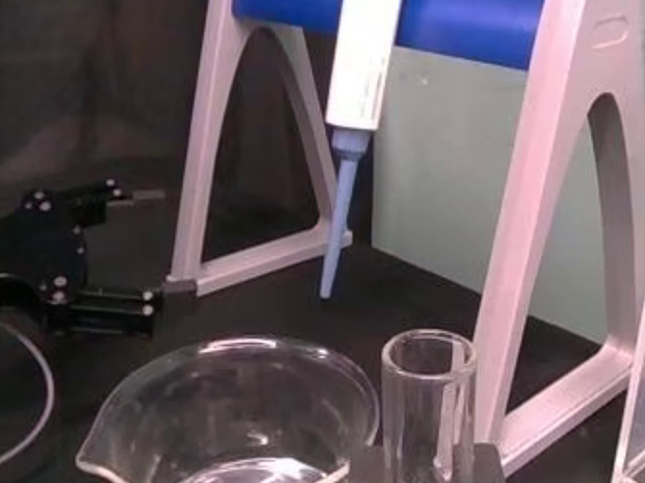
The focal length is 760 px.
Guess how far the point at x=334, y=268 is from the lens. I need it in centimetres. No need to be exact. 44 cm
From the camera's point of view, is the point at x=343, y=278 more than 100 cm away? No
Can you tell how far the point at x=395, y=79 is from the camera in centimetres? No need to be exact. 97 cm
Depth reading at the point at x=68, y=418 in centimetres? No need to be exact. 45 cm
10 cm — is the point at x=540, y=0 closer than that to the camera? No
quick q: the point at x=128, y=58 farther from cam than the point at x=420, y=172? No
